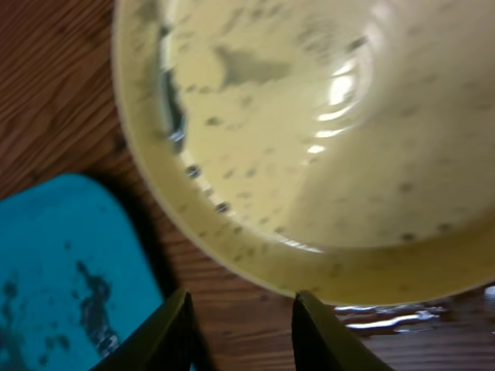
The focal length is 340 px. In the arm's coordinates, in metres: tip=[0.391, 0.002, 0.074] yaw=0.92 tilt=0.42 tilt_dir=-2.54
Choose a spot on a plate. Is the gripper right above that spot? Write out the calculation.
Plate: at (349, 127)
Going straight down, the gripper lands at: (302, 217)
Error right in the image ≈ 0.017 m
Error up in the image ≈ 0.043 m
Image right, in the arm's axes = (cos(yaw), sin(yaw)) = (cos(0.92), sin(0.92)) = (0.606, 0.796)
Image up, in the arm's axes = (-sin(yaw), cos(yaw)) = (-0.796, 0.606)
Move = error right × image right + error up × image up = 0.017 × (0.606, 0.796) + 0.043 × (-0.796, 0.606) = (-0.024, 0.040) m
New position = tip + move = (0.391, 0.002) + (-0.024, 0.040) = (0.367, 0.042) m
Distance to move = √((-0.024)² + 0.040²) = 0.047 m
Lined up (within 0.02 m)? 0.047 ≥ 0.02, so no
